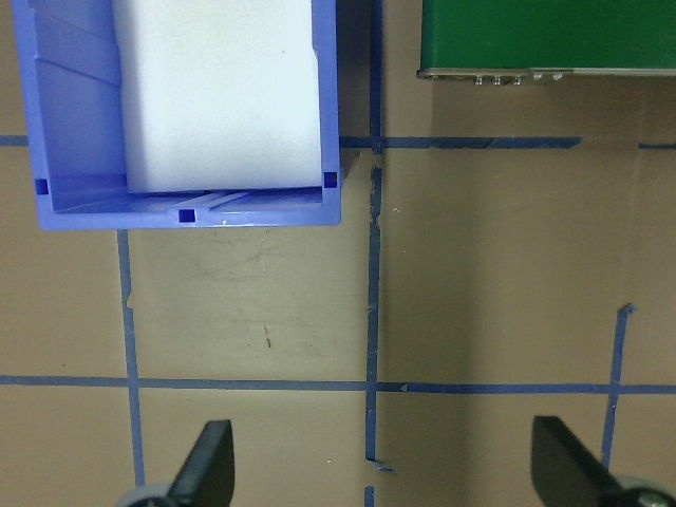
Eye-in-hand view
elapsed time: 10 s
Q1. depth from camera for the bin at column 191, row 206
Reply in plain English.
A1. 324 mm.

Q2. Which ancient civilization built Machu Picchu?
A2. Machu Picchu was built by the Inca.

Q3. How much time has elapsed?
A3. 10 seconds

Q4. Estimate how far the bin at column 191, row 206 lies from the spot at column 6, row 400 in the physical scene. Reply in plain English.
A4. 363 mm or so.

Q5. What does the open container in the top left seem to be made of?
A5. It seems to be made of plastic.

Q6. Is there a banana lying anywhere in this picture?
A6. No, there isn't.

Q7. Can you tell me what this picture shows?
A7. It looks down on a brown surface marked with a grid of tape, with a blue-purple container at the top left, a green object at the top right and two dark gripper fingers at the bottom.

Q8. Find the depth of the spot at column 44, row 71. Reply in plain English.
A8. 319 mm or so.

